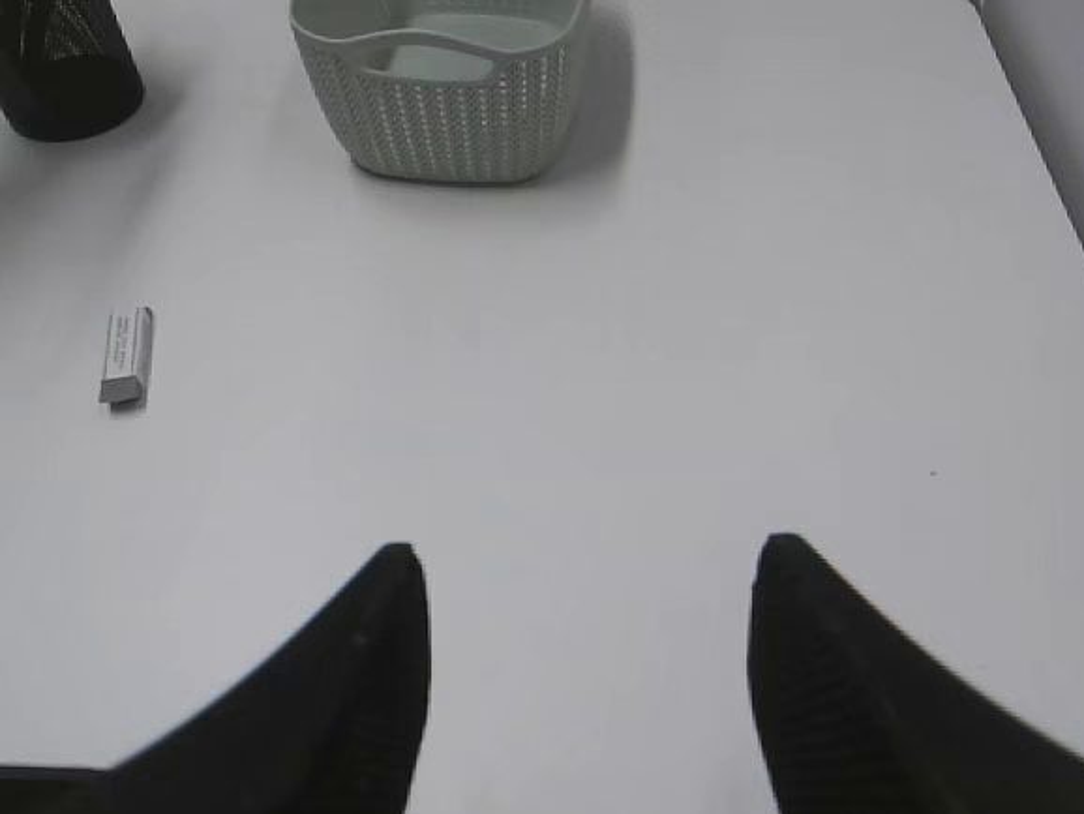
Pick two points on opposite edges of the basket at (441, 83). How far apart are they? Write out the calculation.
Physical size ≈ 13.4 cm
Opposite edges: (316, 92), (574, 92)
Size in the image = 574 - 316 = 258 px
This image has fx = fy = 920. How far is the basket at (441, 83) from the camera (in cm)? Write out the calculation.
Distance = focal length * physical size / size in the image = 920 * 13.4 / 258 = 47.8 cm
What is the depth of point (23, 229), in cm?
48.5
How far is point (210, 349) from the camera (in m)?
0.437
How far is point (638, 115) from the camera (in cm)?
55.7
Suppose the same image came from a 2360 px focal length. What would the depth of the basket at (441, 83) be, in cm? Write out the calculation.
Distance = focal length * physical size / size in the image = 2360 * 13.4 / 258 = 122.6 cm
